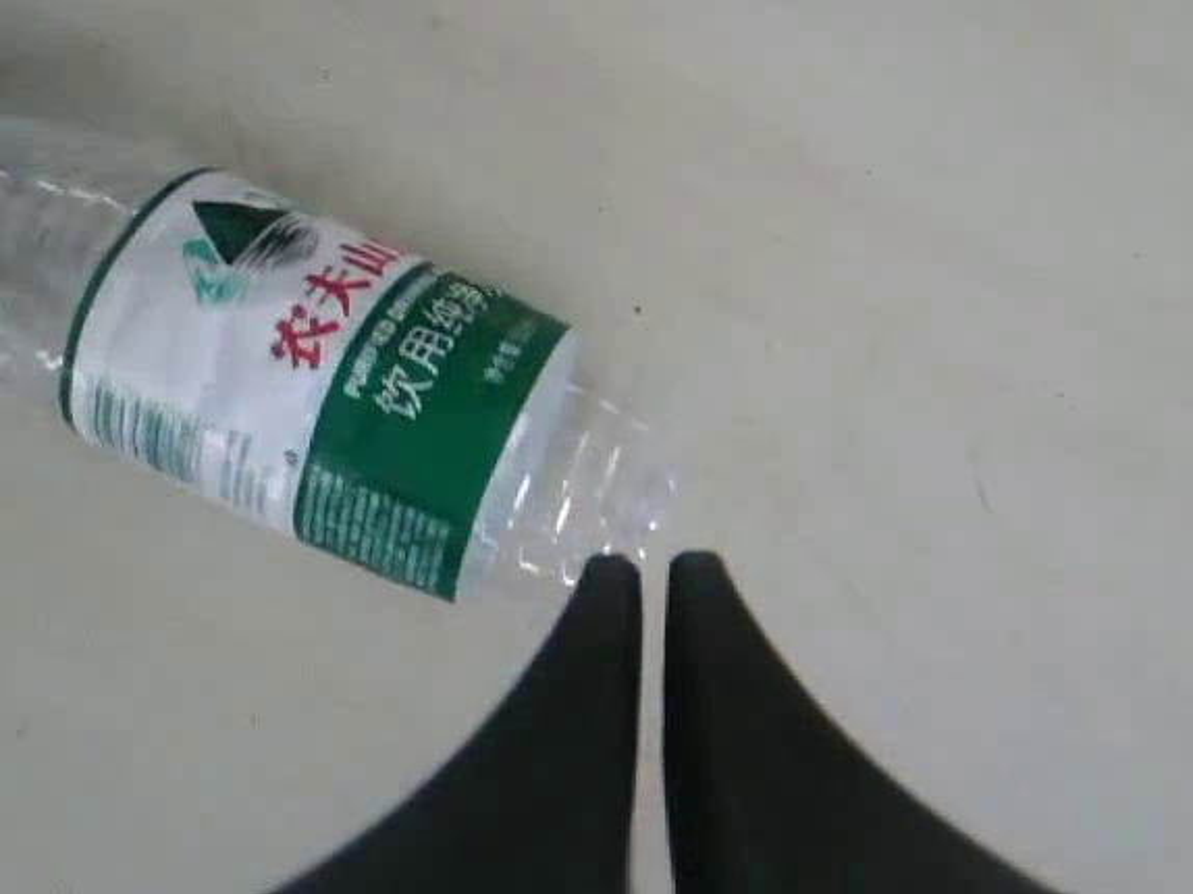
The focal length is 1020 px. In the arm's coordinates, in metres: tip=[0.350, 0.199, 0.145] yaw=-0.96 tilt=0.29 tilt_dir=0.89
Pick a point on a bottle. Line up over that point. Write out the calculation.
Bottle: at (362, 398)
Where the gripper would land: (697, 429)
Gap right in the image ≈ -0.071 m
Gap up in the image ≈ 0.013 m
Image right, in the arm's axes = (cos(yaw), sin(yaw)) = (cos(-0.96), sin(-0.96)) = (0.574, -0.819)
Image up, in the arm's axes = (-sin(yaw), cos(yaw)) = (0.819, 0.574)
Move = gap right × image right + gap up × image up = -0.071 × (0.574, -0.819) + 0.013 × (0.819, 0.574) = (-0.030, 0.066) m
Target = tip + move = (0.350, 0.199) + (-0.030, 0.066) = (0.320, 0.265) m
Distance to move = √((-0.030)² + 0.066²) = 0.072 m
Already lined up (within 0.02 m)? 0.072 ≥ 0.02, so no
